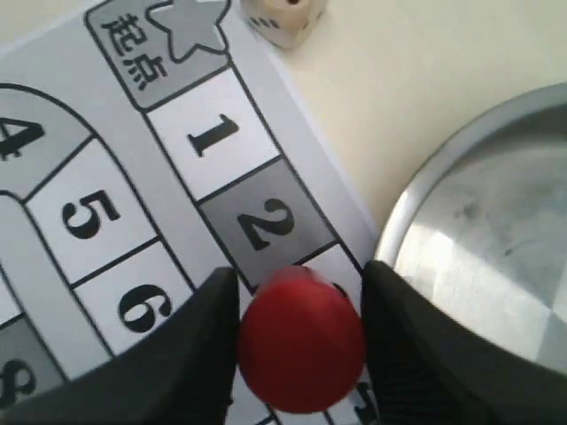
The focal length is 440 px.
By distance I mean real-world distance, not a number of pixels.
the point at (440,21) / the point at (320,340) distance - 159mm.
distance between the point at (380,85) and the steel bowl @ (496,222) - 80mm.
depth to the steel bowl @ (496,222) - 196mm.
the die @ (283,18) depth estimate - 173mm.
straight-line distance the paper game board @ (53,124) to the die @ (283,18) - 113mm.
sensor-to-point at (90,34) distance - 199mm.
